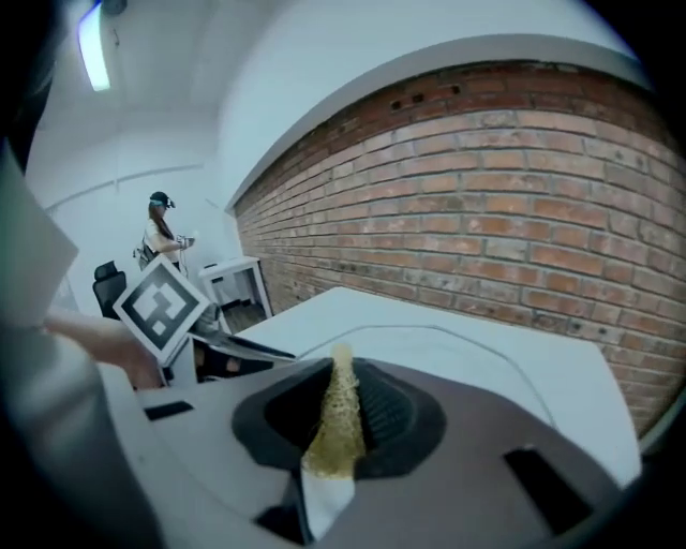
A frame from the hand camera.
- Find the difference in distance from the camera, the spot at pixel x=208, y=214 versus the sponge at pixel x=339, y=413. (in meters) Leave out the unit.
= 1.586
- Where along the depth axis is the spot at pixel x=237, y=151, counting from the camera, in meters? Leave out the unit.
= 0.988
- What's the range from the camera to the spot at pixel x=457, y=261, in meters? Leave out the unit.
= 0.411
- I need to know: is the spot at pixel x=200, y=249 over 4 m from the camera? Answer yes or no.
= No.
